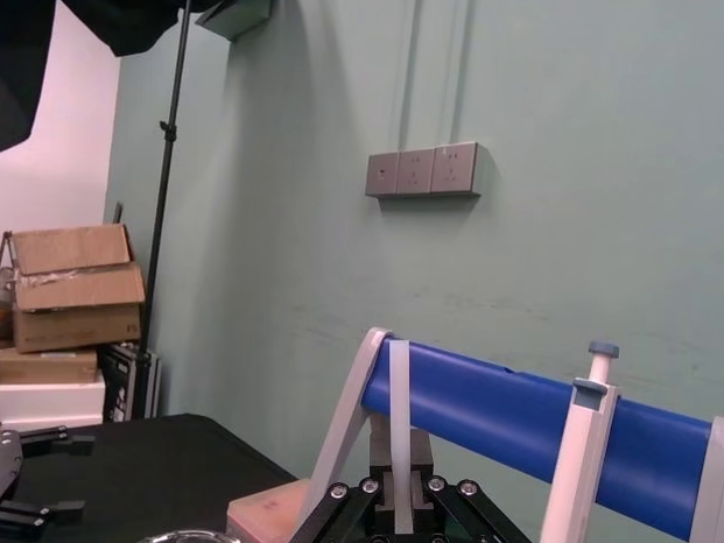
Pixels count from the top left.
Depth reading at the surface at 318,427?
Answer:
approximately 42.2in
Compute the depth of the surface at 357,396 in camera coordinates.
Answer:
approximately 16.4in
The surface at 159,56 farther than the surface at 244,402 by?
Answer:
approximately 30.9in
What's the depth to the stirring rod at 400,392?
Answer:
approximately 6.4in
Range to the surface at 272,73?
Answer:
approximately 53.5in
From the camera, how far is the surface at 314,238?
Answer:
approximately 45.3in
